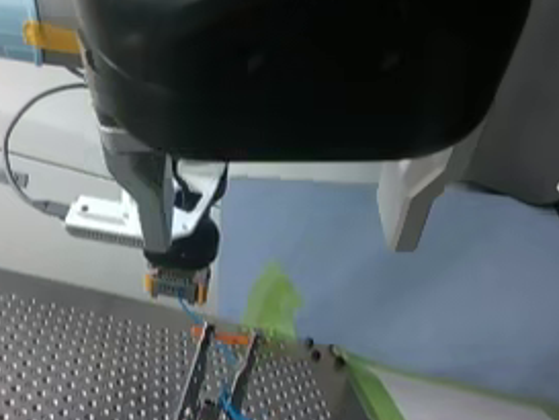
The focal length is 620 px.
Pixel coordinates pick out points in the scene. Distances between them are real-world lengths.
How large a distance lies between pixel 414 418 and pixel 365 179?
693mm

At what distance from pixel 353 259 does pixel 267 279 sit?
13.43 inches

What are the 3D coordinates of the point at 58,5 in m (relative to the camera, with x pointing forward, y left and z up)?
(0.424, 0.153, 0.142)

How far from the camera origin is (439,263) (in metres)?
1.093

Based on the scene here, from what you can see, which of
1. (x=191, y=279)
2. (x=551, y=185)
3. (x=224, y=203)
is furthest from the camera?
(x=551, y=185)

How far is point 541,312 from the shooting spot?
1039 mm

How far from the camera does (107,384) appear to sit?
1.715ft

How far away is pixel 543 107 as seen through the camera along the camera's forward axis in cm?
125.3

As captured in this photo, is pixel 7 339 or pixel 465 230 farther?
pixel 465 230

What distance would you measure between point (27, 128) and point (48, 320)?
2.424 ft

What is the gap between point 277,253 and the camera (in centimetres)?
105.8

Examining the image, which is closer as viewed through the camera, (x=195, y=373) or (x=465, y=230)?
(x=195, y=373)

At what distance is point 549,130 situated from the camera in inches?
49.01

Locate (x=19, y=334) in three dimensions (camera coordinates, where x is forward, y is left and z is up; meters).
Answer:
(0.551, 0.236, -0.114)

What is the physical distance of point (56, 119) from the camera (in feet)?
4.161

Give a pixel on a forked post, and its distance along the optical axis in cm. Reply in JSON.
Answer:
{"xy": [195, 380], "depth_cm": 30.3}

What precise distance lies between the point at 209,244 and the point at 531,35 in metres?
0.968

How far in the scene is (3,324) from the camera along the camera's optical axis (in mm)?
559
